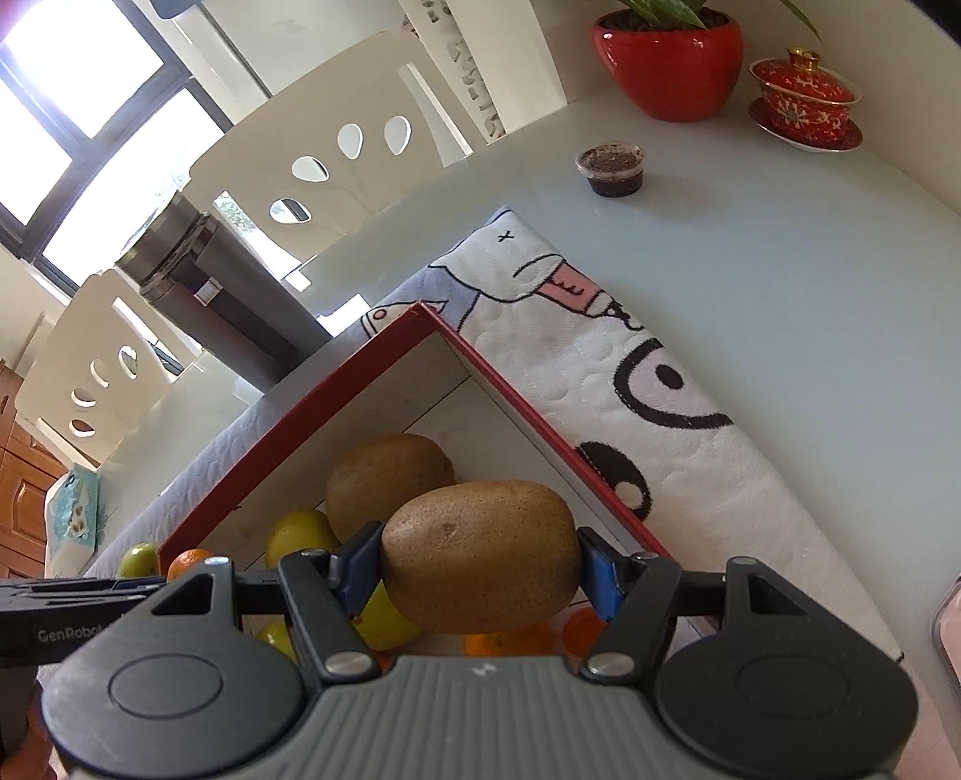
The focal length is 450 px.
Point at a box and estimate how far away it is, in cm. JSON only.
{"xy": [415, 377], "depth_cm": 24.2}
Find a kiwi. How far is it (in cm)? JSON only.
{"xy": [472, 556], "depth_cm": 10.9}
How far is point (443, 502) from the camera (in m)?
0.12
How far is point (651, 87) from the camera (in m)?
0.33
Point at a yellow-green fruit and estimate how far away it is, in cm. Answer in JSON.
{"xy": [382, 626], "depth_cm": 17.6}
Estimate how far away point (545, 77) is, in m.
0.43
